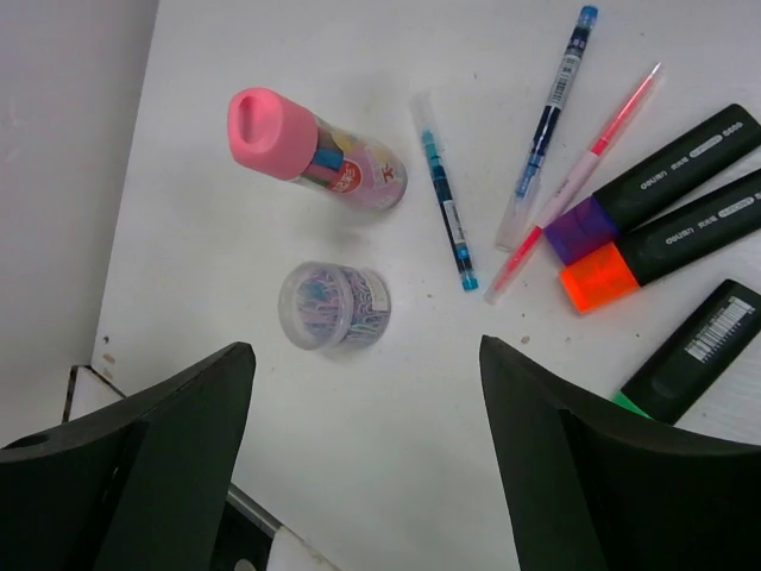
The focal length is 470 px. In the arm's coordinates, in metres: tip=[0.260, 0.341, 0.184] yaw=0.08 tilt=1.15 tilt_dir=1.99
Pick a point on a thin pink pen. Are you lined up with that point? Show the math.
Thin pink pen: pixel (577, 173)
Where the gripper would land if lowered vertically: (534, 355)
Error right in the image ≈ 0.034 m
Error up in the image ≈ 0.100 m
Image right, in the arm's axes = (cos(yaw), sin(yaw)) = (cos(0.08), sin(0.08)) = (0.997, 0.080)
Image up, in the arm's axes = (-sin(yaw), cos(yaw)) = (-0.080, 0.997)
Move = error right × image right + error up × image up = 0.034 × (0.997, 0.080) + 0.100 × (-0.080, 0.997) = (0.026, 0.102) m
Goal = tip + move = (0.260, 0.341) + (0.026, 0.102) = (0.286, 0.443) m
Length of the move = √(0.026² + 0.102²) = 0.105 m
Lined up (within 0.02 m)? 0.105 ≥ 0.02, so no
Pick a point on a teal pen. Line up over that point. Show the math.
Teal pen: pixel (446, 208)
Where the gripper would land if lowered vertically: (534, 355)
Error right in the image ≈ -0.047 m
Error up in the image ≈ 0.095 m
Image right, in the arm's axes = (cos(yaw), sin(yaw)) = (cos(0.08), sin(0.08)) = (0.997, 0.080)
Image up, in the arm's axes = (-sin(yaw), cos(yaw)) = (-0.080, 0.997)
Move = error right × image right + error up × image up = -0.047 × (0.997, 0.080) + 0.095 × (-0.080, 0.997) = (-0.054, 0.091) m
Goal = tip + move = (0.260, 0.341) + (-0.054, 0.091) = (0.206, 0.432) m
Length of the move = √((-0.054)² + 0.091²) = 0.106 m
Lined up already (within 0.02 m)? 0.106 ≥ 0.02, so no
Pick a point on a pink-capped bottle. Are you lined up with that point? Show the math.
Pink-capped bottle: pixel (312, 148)
Where the gripper would land if lowered vertically: (534, 355)
Error right in the image ≈ -0.078 m
Error up in the image ≈ 0.111 m
Image right, in the arm's axes = (cos(yaw), sin(yaw)) = (cos(0.08), sin(0.08)) = (0.997, 0.080)
Image up, in the arm's axes = (-sin(yaw), cos(yaw)) = (-0.080, 0.997)
Move = error right × image right + error up × image up = -0.078 × (0.997, 0.080) + 0.111 × (-0.080, 0.997) = (-0.087, 0.104) m
Goal = tip + move = (0.260, 0.341) + (-0.087, 0.104) = (0.173, 0.445) m
Length of the move = √((-0.087)² + 0.104²) = 0.136 m
Lined up (within 0.02 m)? 0.136 ≥ 0.02, so no
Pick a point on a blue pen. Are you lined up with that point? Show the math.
Blue pen: pixel (551, 119)
Where the gripper would land if lowered vertically: (534, 355)
Error right in the image ≈ 0.024 m
Error up in the image ≈ 0.134 m
Image right, in the arm's axes = (cos(yaw), sin(yaw)) = (cos(0.08), sin(0.08)) = (0.997, 0.080)
Image up, in the arm's axes = (-sin(yaw), cos(yaw)) = (-0.080, 0.997)
Move = error right × image right + error up × image up = 0.024 × (0.997, 0.080) + 0.134 × (-0.080, 0.997) = (0.013, 0.136) m
Goal = tip + move = (0.260, 0.341) + (0.013, 0.136) = (0.273, 0.477) m
Length of the move = √(0.013² + 0.136²) = 0.137 m
Lined up (within 0.02 m)? 0.137 ≥ 0.02, so no
